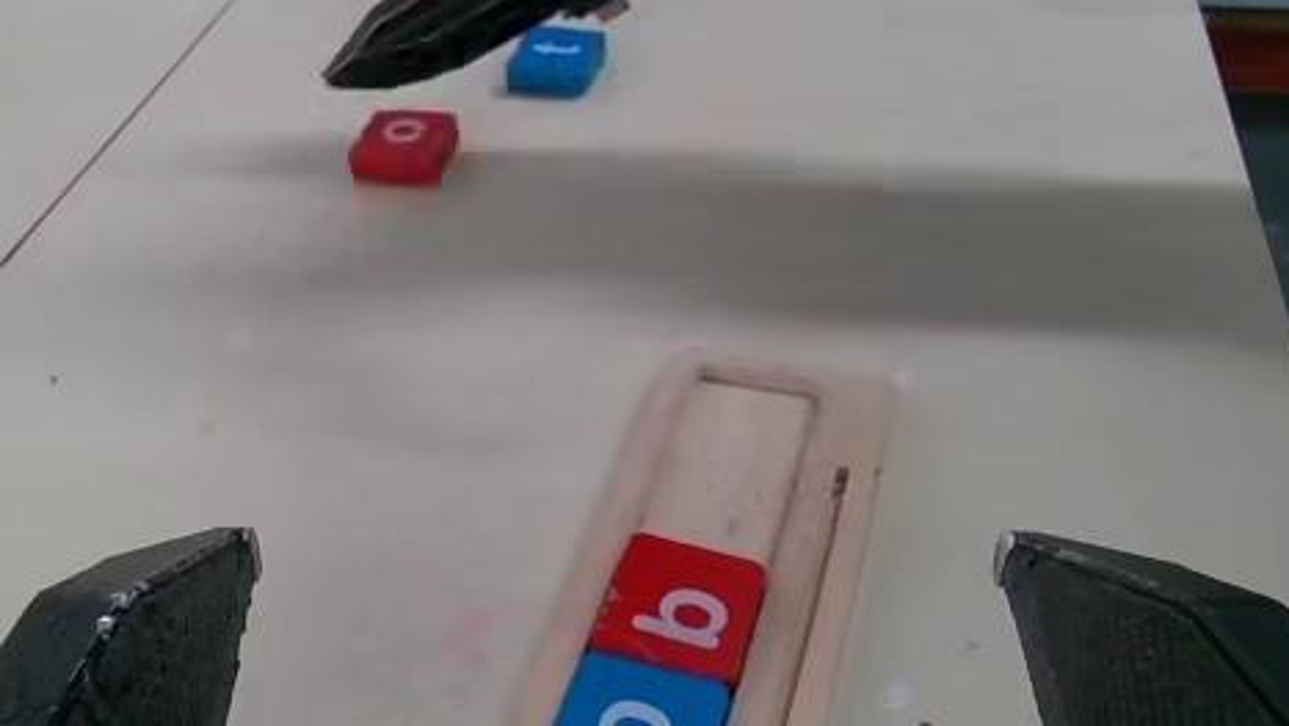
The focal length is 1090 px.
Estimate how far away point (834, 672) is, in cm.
22.1
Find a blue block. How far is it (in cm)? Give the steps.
Location: (558, 59)
Opposite edges: (512, 58), (600, 66)
Apparent span = sqrt((600 - 512)**2 + (66 - 58)**2) = 88 px
Real span ~ 3.1 cm
Depth = focal length * real span / apparent span = 1090 * 3.1 / 88 = 38.4 cm
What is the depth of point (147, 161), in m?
0.369
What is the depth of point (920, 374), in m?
0.276
